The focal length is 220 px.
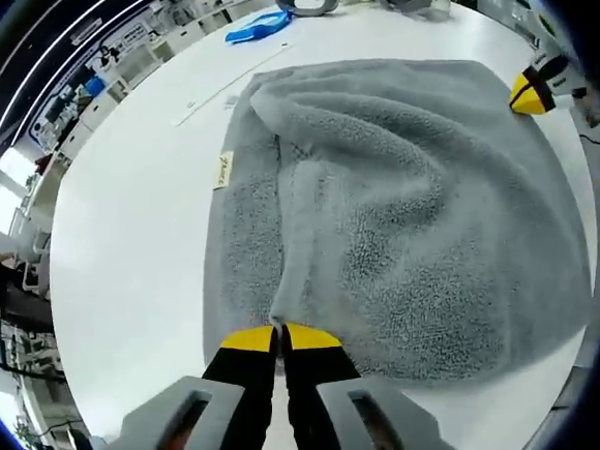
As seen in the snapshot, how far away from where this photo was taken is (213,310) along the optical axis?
5.11 inches

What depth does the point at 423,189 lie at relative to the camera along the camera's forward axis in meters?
0.12

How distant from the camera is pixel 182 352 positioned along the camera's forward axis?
125mm

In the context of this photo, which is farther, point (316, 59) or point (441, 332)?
point (316, 59)

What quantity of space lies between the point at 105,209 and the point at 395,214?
35.8 centimetres

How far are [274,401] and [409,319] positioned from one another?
9.4cm

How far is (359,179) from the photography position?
0.468ft

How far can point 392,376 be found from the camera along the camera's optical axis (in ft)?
0.30

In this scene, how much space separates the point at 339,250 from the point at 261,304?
0.06 meters

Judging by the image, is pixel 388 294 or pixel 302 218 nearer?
pixel 388 294

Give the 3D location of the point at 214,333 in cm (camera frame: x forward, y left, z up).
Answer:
(12.3, 5.5, -7.1)

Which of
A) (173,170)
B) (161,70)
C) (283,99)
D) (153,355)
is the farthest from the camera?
(161,70)

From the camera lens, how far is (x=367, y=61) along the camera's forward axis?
0.21 meters

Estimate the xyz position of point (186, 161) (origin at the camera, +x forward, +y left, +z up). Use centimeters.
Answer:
(20.6, 12.1, 6.8)

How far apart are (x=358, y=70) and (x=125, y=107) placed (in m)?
0.66

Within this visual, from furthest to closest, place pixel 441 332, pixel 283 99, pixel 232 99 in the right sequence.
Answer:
pixel 232 99 → pixel 283 99 → pixel 441 332

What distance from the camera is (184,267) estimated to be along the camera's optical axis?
15.4 centimetres

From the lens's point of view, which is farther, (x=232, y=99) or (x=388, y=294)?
(x=232, y=99)

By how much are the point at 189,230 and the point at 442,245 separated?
18.7 centimetres

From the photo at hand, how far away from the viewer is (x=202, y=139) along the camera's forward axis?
0.22 meters

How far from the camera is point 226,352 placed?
2.89 inches

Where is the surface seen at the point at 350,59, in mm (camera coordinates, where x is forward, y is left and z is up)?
(228, -71, 222)

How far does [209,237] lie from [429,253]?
15.2 cm
